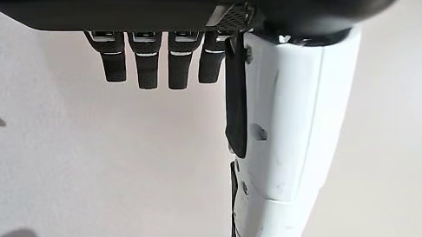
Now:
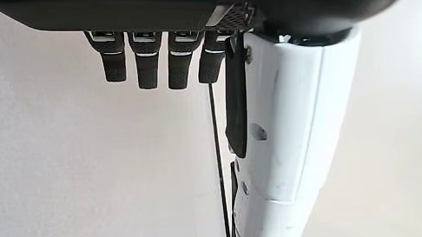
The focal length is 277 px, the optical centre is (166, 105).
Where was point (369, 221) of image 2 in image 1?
out of view
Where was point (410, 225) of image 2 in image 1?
out of view
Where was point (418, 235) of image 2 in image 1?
out of view
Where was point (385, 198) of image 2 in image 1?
out of view
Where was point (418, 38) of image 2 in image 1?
out of view
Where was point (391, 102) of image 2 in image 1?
out of view
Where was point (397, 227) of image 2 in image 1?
out of view
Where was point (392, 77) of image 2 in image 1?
out of view
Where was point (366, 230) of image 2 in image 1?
out of view
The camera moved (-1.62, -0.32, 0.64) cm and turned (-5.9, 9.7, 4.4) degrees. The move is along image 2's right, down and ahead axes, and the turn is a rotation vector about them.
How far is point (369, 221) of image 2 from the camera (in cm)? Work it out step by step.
Same point in image 1: out of view, so can't triangulate
Depth by eye ≈ 114.9 cm
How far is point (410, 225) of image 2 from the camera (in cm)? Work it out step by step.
Same point in image 1: out of view, so can't triangulate
Depth by eye ≈ 107.0 cm
